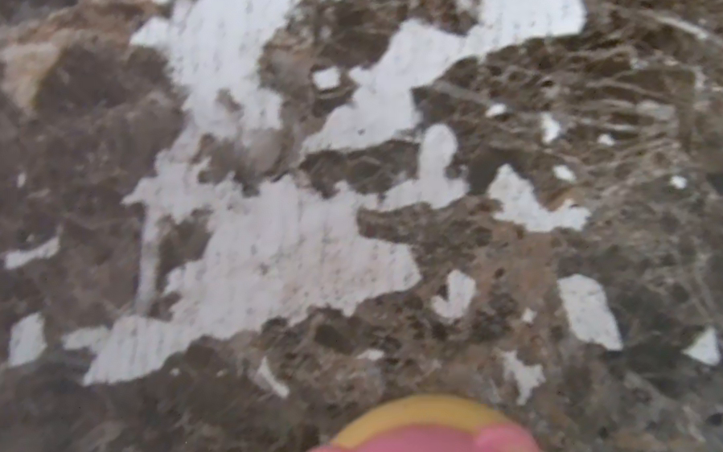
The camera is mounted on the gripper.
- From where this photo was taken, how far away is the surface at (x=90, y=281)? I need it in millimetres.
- 117mm.
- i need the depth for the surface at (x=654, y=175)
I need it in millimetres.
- 100mm.
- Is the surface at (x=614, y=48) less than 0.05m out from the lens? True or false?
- False.
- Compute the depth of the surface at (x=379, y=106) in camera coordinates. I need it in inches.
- 4.4in.
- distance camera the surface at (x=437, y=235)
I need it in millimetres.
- 106mm.
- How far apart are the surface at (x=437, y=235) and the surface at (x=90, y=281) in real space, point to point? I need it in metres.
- 0.070m.
